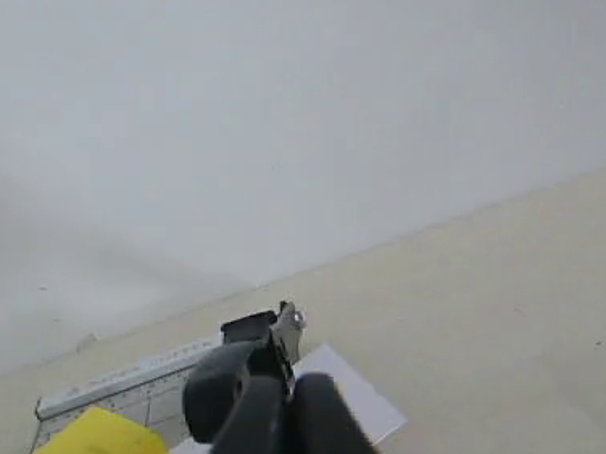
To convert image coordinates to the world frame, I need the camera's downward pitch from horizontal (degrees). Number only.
23
